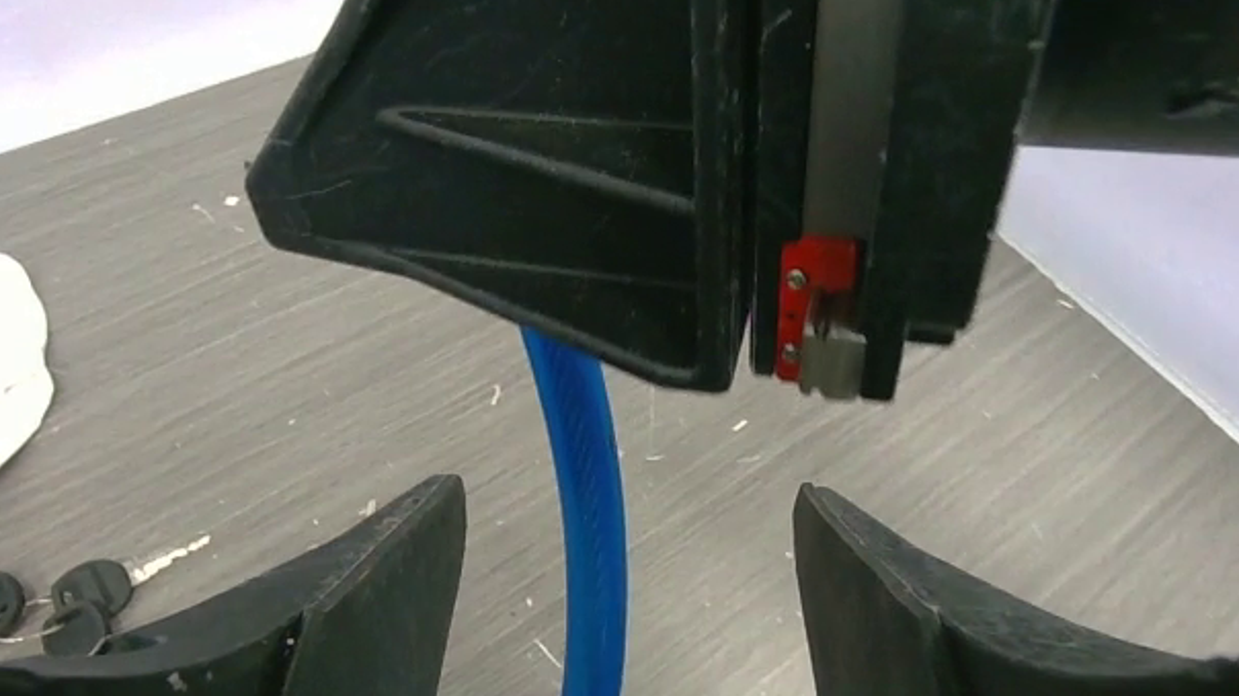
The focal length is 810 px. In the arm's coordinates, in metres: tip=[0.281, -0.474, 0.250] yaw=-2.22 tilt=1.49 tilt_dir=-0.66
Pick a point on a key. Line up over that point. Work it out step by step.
Key: pixel (74, 631)
Spot straight below the gripper: (626, 499)
Error right in the picture ≈ -0.209 m
Error up in the picture ≈ 0.040 m, ignoring height (the point only appears below the landing spot because of the viewpoint)
Picture right, in the arm's axes = (cos(yaw), sin(yaw)) = (cos(-2.22), sin(-2.22)) = (-0.605, -0.797)
Picture up, in the arm's axes = (-sin(yaw), cos(yaw)) = (0.797, -0.605)
Move = error right · picture right + error up · picture up = -0.209 · (-0.605, -0.797) + 0.040 · (0.797, -0.605) = (0.158, 0.142) m
New position = tip + move = (0.281, -0.474) + (0.158, 0.142) = (0.439, -0.332) m
Distance to move = √(0.158² + 0.142²) = 0.212 m
Lined up before the move (within 0.02 m)? 0.212 ≥ 0.02, so no
